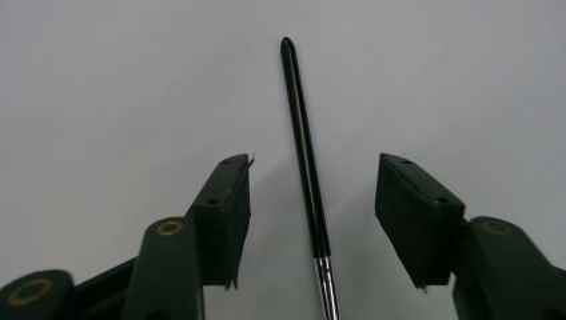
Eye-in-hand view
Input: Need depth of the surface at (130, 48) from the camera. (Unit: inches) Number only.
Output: 5.8
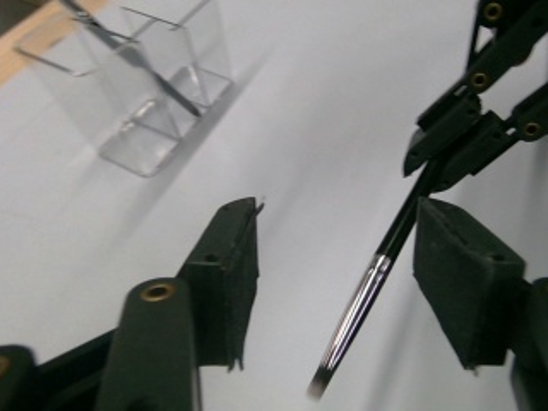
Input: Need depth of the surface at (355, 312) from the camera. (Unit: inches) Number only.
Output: 4.6
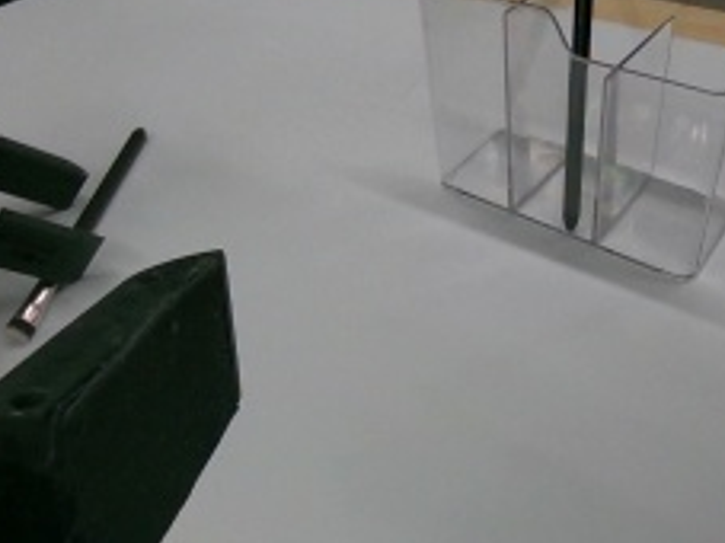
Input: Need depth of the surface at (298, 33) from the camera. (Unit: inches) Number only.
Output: 18.7
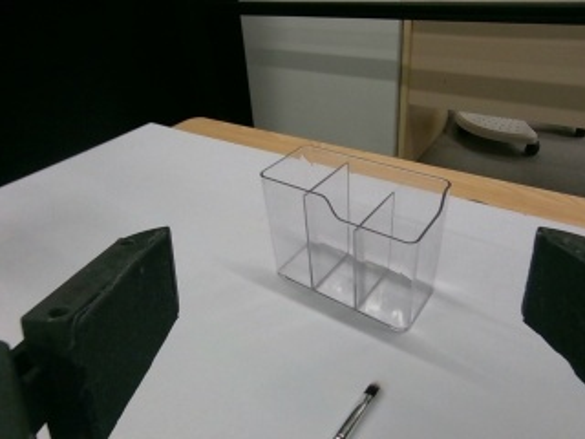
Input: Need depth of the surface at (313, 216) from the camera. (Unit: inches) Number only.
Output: 11.2
